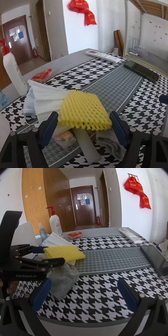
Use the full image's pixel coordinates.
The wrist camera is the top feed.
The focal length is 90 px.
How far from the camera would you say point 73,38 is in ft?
3.984

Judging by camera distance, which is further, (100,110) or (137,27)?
(137,27)

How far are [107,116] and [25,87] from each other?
10.31 inches

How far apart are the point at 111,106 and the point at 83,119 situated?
112 millimetres

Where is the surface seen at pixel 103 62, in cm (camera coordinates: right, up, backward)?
(8.6, 9.7, -37.0)

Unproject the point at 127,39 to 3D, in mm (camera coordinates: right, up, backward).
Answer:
(684, 717, -1088)

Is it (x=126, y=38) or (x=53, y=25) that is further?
(x=53, y=25)

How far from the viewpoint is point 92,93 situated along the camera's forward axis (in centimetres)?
22.3

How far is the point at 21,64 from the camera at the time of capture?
2.753 metres

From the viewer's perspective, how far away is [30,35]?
2521mm

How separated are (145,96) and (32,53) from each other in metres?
3.863

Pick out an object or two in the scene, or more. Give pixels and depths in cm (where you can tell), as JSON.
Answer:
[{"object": "white foam strip", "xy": [87, 145], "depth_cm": 11.4}, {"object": "table", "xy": [69, 54]}, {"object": "grey sock", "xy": [112, 144], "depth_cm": 9.3}, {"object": "face mask", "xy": [28, 104], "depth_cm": 11.3}, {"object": "pump bottle", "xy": [14, 71], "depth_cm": 18.1}, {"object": "floral tissue packet", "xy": [64, 138], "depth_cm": 10.6}]

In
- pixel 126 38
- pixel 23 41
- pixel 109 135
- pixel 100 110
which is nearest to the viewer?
pixel 109 135

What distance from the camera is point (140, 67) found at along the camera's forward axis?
0.306 metres

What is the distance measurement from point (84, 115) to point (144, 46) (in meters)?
2.287

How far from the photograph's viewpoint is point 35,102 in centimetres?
11.3

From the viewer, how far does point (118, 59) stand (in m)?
0.355
